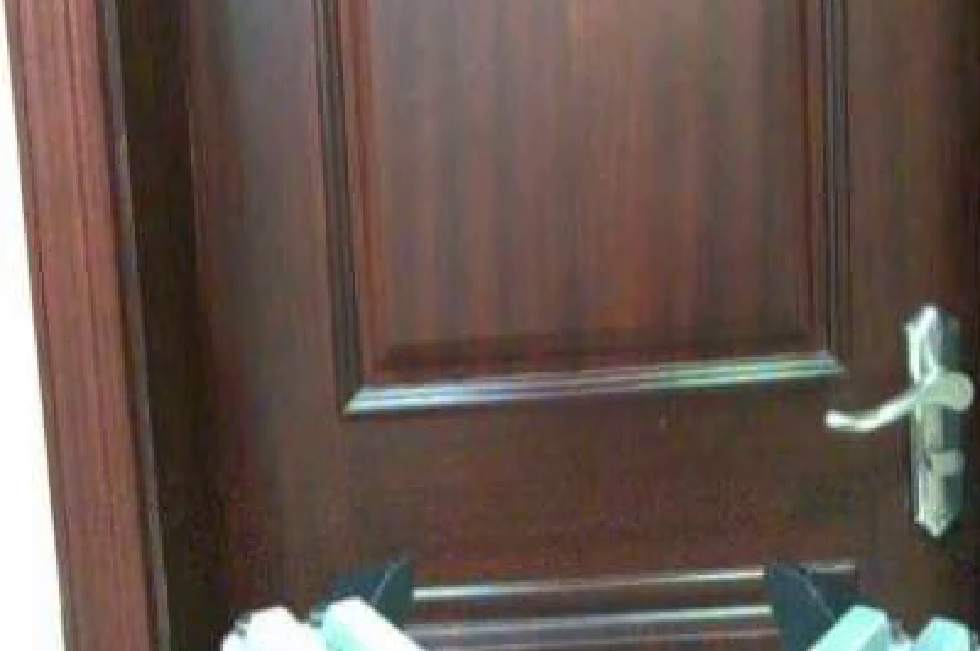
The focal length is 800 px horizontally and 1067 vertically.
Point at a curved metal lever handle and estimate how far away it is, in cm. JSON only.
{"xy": [946, 390], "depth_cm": 62.9}
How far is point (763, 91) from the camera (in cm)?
67.1
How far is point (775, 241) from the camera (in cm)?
67.7
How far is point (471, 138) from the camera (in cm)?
68.4
